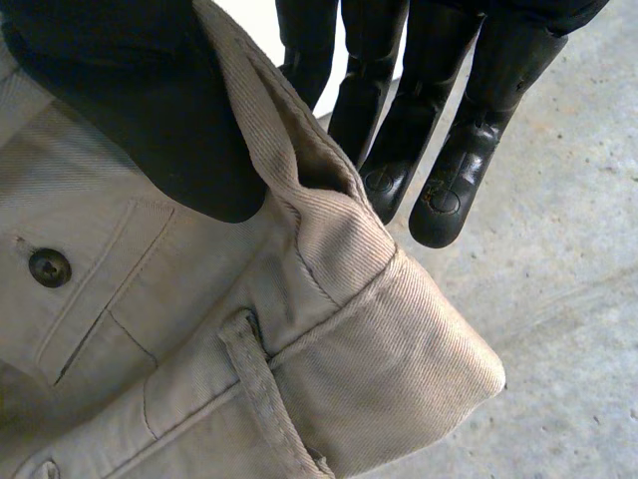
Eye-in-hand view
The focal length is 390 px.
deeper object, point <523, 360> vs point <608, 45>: point <608, 45>
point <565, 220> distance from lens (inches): 26.4
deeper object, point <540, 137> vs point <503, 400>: point <540, 137>
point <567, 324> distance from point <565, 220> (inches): 7.1
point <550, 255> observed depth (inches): 26.0
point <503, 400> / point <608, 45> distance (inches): 27.1
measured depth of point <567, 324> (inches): 24.4
